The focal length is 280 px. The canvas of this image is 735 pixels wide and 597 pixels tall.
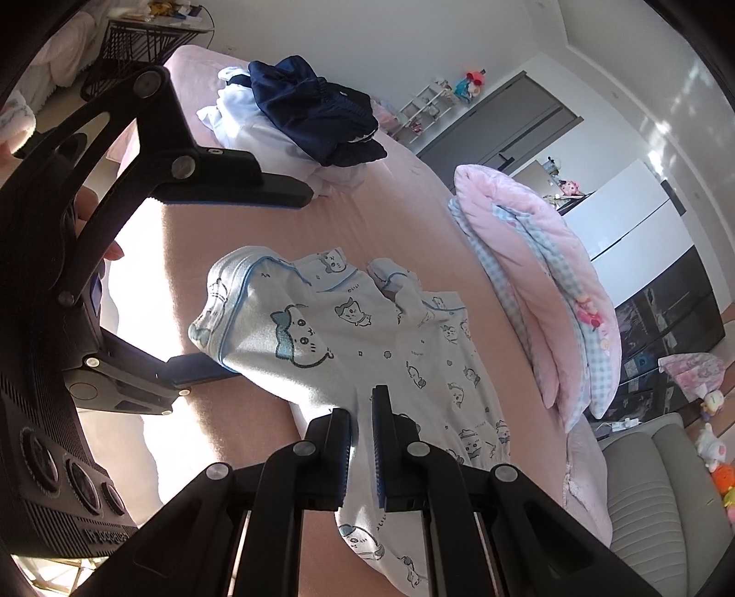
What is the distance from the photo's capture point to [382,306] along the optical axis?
0.293 m

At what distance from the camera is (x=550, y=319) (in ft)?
2.240

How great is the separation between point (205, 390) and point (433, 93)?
9.242ft

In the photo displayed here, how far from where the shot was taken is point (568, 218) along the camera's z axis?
156.2cm

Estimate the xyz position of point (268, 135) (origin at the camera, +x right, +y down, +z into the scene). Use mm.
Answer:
(-99, -185, 229)

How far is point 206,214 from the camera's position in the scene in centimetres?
21.0

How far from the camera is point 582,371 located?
2.057ft

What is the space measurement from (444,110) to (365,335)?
9.345 ft

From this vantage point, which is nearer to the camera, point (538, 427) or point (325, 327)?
point (325, 327)

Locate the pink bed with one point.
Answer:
(414, 193)

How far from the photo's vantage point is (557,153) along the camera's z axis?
68.96 inches

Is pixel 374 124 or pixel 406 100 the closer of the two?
pixel 374 124

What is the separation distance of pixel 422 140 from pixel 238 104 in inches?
113.49

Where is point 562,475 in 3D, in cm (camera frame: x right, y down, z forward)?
(53.9, 42.8, 55.0)

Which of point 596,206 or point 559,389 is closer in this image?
point 559,389

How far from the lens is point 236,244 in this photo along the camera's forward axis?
22.1cm

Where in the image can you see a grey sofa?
(662, 496)

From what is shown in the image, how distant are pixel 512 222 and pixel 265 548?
3.223 feet

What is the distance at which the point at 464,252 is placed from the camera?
0.810 meters
